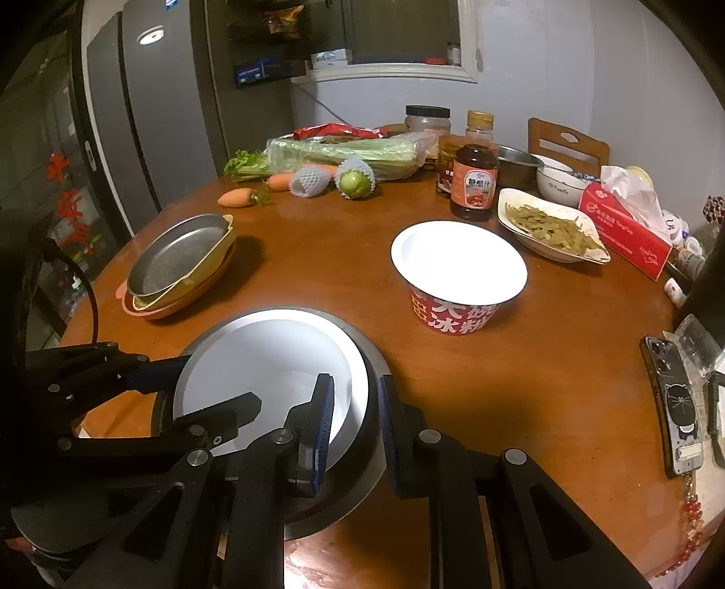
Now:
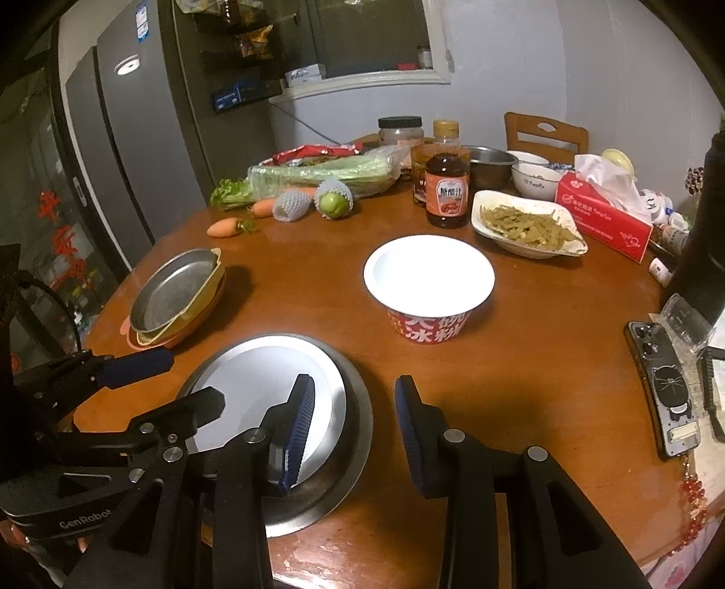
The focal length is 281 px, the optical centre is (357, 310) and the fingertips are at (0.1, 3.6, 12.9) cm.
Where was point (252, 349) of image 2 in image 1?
[260, 321]
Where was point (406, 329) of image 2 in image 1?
[431, 316]
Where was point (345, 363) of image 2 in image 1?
[365, 345]
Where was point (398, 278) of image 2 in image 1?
[425, 262]
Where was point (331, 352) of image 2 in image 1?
[350, 331]
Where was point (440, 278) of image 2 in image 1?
[468, 267]
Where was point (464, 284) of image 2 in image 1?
[495, 275]
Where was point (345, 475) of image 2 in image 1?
[366, 473]
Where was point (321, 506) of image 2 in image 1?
[335, 507]
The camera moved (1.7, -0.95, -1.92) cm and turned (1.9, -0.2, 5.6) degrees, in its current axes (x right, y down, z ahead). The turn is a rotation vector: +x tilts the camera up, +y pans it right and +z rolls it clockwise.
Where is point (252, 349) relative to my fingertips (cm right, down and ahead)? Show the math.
Same point in image 1: (260, 321)
Lens distortion: too large to triangulate
Depth by eye ≈ 18.5 cm
Right of the camera ≈ -7.3 cm
Down from the camera ≈ 2.7 cm
From the fingertips = (right, down, depth) − fingertips = (-7.3, 2.7, 18.5) − (0.1, 3.6, 12.9) = (-7.4, -0.9, 5.6) cm
Between the fingers? no
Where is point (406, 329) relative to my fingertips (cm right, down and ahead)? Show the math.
Same point in image 1: (431, 316)
Lens distortion: small
With the camera's turn undone = (431, 316) rotated by (-1.9, 0.2, -5.6) degrees = (433, 318)
Disparity in x = 433 − 406 = 27 px
Pixels from centre = 433 − 357 = 76 px
Depth = (focal length × move right − pixels from centre × move ahead) / disparity = (281 × 1.7 − 76 × (-1.92)) / 27 = (477.7 − (-145.92)) / 27 = 623.62 / 27 = 23.1 cm
Right of the camera = (x − centre x) × depth / focal length = (406 − 357) × 23.1 / 281 = 4.0 cm
Down from the camera = (y − centre y) × depth / focal length = (329 − 310) × 23.1 / 281 = 1.6 cm
From the fingertips = (right, down, depth) − fingertips = (4.0, 1.6, 23.1) − (0.1, 3.6, 12.9) = (3.9, -2.0, 10.2) cm
Between the fingers? no
